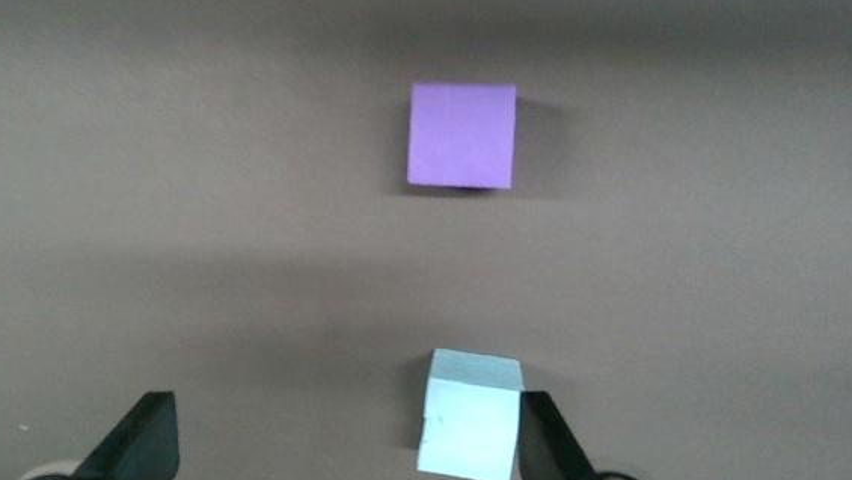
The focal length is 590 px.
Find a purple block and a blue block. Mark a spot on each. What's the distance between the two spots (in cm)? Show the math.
Purple block: at (462, 136), depth ≈ 34.1 cm
Blue block: at (472, 438), depth ≈ 35.8 cm
Gap in the image plane ≈ 18.4 cm
Depth gap = 35.8 - 34.1 = 1.7 cm
Straight-line distance = sqrt(gap in the image plane^2 + depth gap^2) = sqrt(18.4^2 + 1.7^2) = 18.5 cm
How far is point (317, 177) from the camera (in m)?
0.419
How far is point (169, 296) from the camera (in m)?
0.446
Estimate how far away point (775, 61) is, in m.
0.366
